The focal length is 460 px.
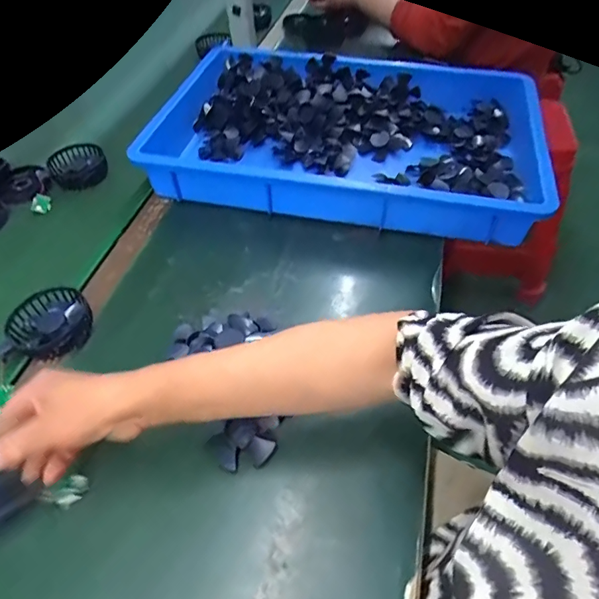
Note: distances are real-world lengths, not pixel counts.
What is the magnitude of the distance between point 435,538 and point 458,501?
0.052 metres

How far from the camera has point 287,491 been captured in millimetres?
415

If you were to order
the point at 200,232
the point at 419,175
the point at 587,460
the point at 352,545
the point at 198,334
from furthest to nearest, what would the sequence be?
1. the point at 419,175
2. the point at 200,232
3. the point at 198,334
4. the point at 352,545
5. the point at 587,460

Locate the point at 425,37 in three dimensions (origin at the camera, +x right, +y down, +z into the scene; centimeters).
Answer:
(27.0, -56.4, 98.5)

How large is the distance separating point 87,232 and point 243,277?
23.7 centimetres

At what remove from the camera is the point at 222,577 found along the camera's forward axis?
375 mm

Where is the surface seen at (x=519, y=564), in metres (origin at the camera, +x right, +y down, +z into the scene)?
(0.120, 0.145, 0.251)

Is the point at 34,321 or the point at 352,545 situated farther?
the point at 34,321

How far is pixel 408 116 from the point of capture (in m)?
0.783

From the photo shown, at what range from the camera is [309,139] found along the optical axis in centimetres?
74.9

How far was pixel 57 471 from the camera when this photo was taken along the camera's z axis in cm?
38.2

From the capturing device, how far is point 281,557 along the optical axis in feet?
1.264

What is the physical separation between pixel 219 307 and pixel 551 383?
15.24 inches

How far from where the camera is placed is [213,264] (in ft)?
1.972

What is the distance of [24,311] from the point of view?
0.529 metres

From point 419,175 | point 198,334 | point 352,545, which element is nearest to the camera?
point 352,545

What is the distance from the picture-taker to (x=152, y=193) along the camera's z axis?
27.15 inches

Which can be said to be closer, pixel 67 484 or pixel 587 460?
pixel 587 460

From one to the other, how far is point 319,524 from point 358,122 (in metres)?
0.618

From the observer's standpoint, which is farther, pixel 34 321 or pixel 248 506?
pixel 34 321

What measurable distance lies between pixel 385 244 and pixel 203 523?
40.9 centimetres

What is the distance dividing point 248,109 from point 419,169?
0.297m

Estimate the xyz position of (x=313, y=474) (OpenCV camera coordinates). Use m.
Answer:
(0.013, 0.161, 0.422)
